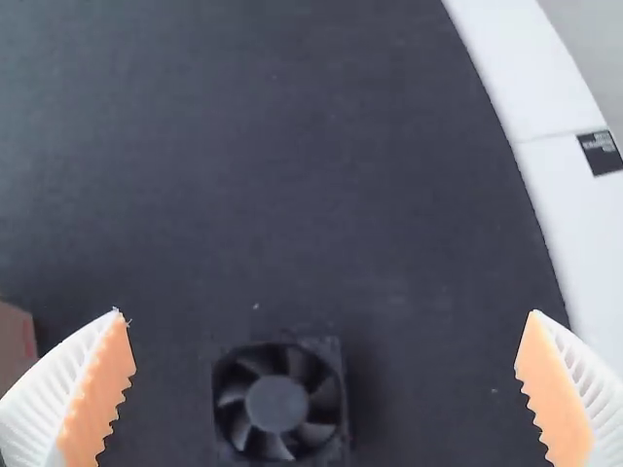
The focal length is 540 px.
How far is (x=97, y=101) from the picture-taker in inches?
18.86

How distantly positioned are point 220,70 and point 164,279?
0.21m

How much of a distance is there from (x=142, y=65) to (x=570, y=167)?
43.2 centimetres

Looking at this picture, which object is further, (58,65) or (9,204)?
(58,65)

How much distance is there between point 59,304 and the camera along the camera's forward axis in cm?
41.0

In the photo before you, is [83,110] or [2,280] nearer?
[2,280]

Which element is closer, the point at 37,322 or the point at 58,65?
the point at 37,322

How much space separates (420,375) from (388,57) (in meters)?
0.29

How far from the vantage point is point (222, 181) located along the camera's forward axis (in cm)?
44.2

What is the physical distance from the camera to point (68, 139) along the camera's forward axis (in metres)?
0.47

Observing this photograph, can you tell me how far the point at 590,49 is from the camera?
0.50m

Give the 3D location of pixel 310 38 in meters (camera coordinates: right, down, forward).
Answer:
(-0.009, -0.204, 0.494)

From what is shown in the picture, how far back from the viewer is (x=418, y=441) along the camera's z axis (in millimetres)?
368

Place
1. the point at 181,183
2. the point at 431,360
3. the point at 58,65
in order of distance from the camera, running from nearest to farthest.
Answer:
the point at 431,360 → the point at 181,183 → the point at 58,65

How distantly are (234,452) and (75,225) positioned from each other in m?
0.24

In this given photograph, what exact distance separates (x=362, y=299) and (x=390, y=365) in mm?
55

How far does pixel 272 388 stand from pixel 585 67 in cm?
46.0

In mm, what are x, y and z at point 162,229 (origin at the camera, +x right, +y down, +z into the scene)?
(-130, -13, 430)

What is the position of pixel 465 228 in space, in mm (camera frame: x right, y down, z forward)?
(119, -14, 422)

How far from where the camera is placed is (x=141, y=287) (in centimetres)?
41.3

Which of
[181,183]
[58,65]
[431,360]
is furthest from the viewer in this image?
[58,65]

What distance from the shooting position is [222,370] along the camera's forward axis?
0.36 metres

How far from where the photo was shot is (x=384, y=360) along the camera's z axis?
0.39 m
